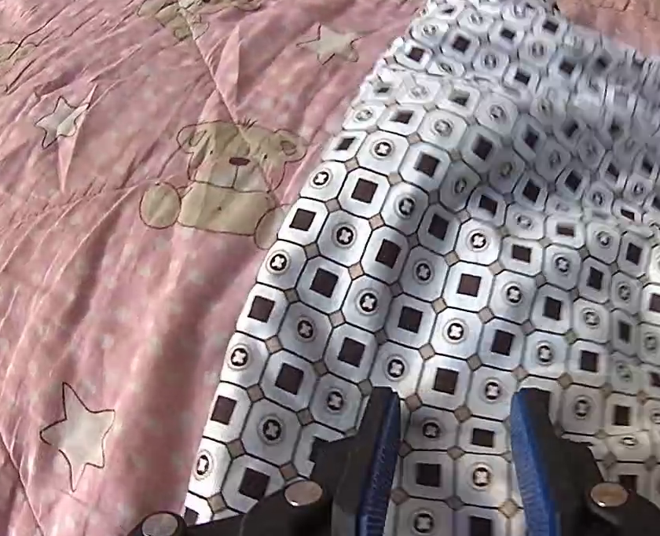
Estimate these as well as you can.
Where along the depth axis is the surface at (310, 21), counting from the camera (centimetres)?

Approximately 21.2 cm.

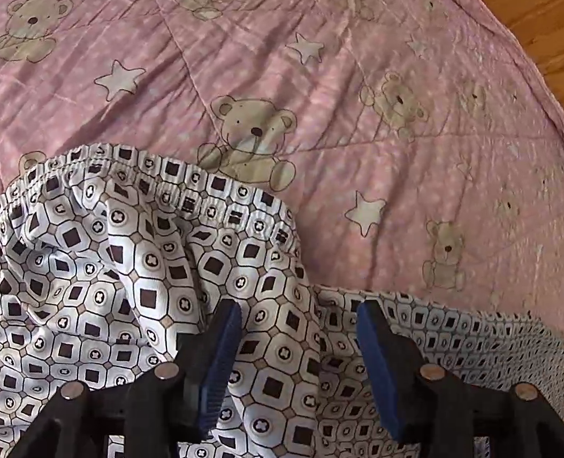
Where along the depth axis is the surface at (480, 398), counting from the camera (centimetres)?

Approximately 6.8 cm.

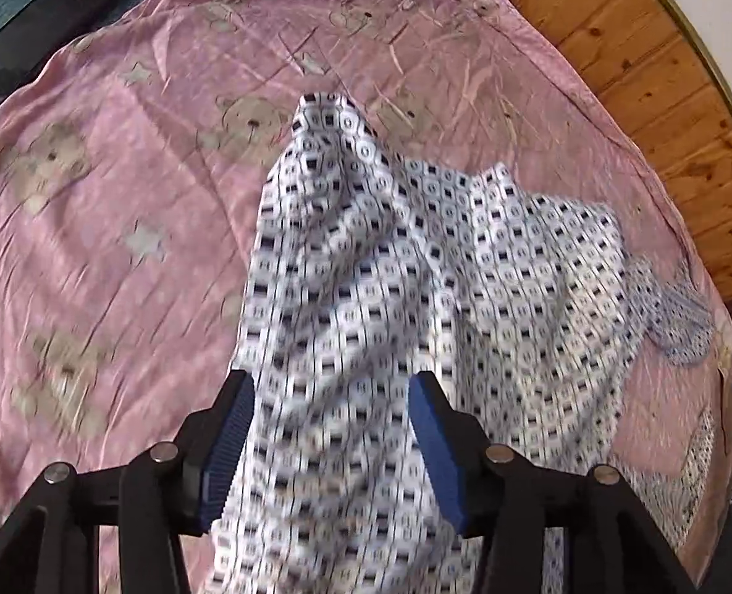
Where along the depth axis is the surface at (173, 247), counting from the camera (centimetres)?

Approximately 18.5 cm.

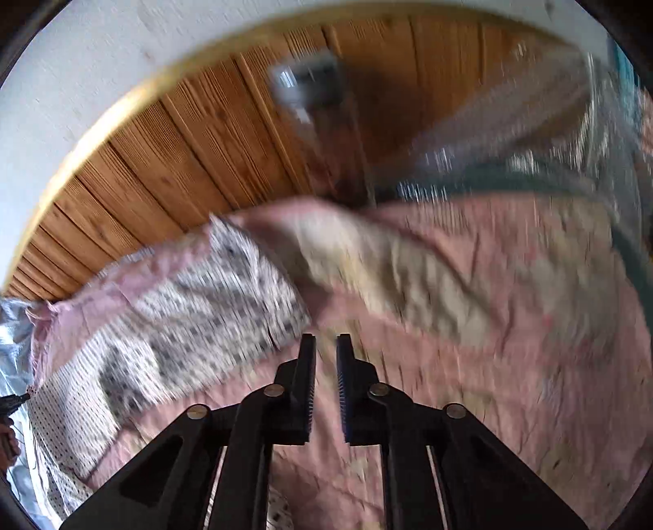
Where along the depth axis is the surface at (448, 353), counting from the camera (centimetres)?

Approximately 19.0 cm.

